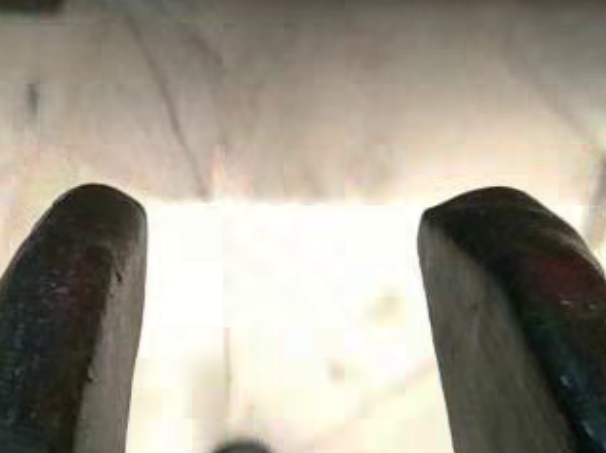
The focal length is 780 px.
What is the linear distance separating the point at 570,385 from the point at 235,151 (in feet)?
2.117

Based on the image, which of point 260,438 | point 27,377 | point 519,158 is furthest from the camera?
point 519,158

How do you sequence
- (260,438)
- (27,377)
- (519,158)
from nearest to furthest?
(27,377)
(260,438)
(519,158)

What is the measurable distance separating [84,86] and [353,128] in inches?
9.93

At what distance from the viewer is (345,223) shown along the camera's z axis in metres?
0.700

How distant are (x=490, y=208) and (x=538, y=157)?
2.267 feet

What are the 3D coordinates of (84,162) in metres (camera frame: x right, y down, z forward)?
(-0.195, -0.057, 0.676)

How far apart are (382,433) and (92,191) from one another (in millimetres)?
599

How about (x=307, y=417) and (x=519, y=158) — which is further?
(x=519, y=158)

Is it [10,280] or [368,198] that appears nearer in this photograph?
[10,280]

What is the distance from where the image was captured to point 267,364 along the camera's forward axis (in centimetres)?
65.8

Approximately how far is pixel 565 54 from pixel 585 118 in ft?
0.244

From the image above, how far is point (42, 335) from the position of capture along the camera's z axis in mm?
64

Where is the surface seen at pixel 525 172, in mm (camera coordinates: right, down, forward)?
(206, -52, 746)

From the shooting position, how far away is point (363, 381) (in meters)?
0.665

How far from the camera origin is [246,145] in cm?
70.3

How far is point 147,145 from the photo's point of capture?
688 millimetres

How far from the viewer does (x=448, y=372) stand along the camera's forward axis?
0.100 metres

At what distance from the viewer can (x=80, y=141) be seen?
2.229ft

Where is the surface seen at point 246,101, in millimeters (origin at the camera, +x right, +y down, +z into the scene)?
(-53, -117, 714)

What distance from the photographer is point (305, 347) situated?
665 millimetres

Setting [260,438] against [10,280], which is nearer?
[10,280]

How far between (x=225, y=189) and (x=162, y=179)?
0.057m
